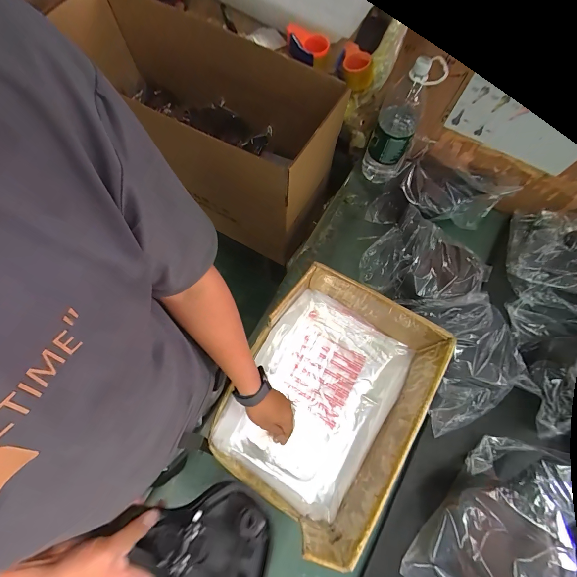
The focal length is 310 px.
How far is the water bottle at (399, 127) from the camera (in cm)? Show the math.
Opposite edges: (435, 56), (372, 182)
Real size ≈ 33.1 cm
Size in pixels = √((435 − 372)² + (182 − 56)²) = 141 px
Distance from the camera = focal length × real size ÷ size in pixels = 310 × 33.1 ÷ 141 = 72.8 cm
